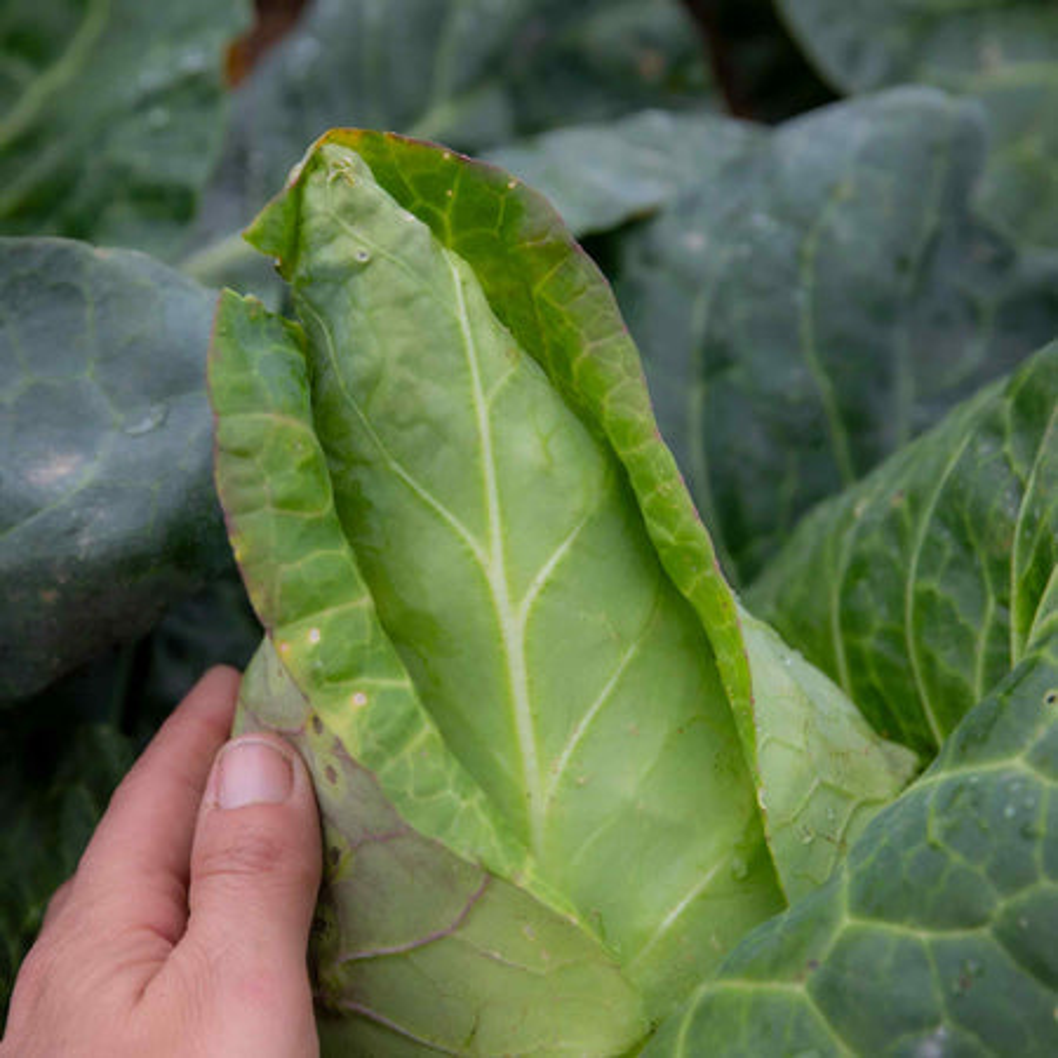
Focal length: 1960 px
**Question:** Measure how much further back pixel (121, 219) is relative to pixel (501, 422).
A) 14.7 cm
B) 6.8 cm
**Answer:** A) 14.7 cm

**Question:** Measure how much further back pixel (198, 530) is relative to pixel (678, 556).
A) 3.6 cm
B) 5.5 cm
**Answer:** B) 5.5 cm

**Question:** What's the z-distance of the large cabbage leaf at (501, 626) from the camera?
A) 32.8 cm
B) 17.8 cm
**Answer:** A) 32.8 cm

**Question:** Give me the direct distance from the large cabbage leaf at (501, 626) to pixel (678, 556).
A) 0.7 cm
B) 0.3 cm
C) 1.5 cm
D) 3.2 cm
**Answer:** D) 3.2 cm

